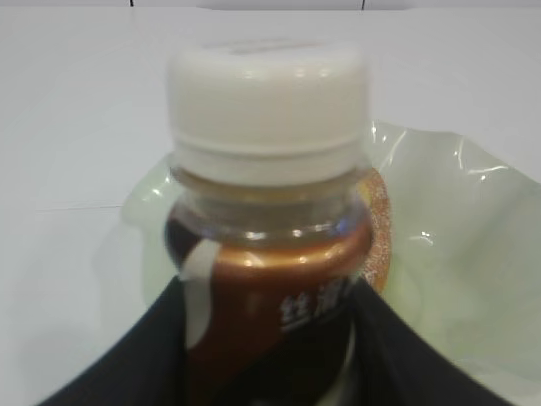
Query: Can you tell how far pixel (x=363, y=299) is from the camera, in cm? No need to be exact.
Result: Approx. 10 cm
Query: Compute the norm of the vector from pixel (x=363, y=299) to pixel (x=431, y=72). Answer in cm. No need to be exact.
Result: Approx. 54 cm
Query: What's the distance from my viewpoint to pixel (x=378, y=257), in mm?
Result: Approx. 233 mm
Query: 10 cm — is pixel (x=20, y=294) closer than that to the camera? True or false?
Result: False
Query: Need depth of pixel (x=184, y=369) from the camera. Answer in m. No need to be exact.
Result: Approx. 0.10 m
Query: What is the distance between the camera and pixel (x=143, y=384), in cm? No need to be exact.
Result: Approx. 8 cm
